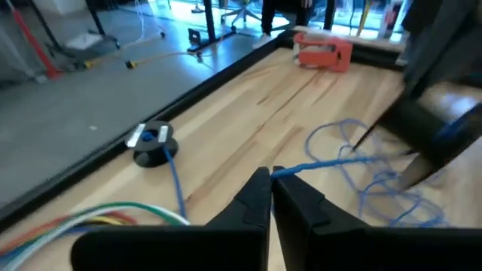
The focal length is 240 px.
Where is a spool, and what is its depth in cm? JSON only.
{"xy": [149, 138], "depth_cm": 34.6}
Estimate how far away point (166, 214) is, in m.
0.280
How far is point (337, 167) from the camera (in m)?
0.332
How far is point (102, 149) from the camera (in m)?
0.349
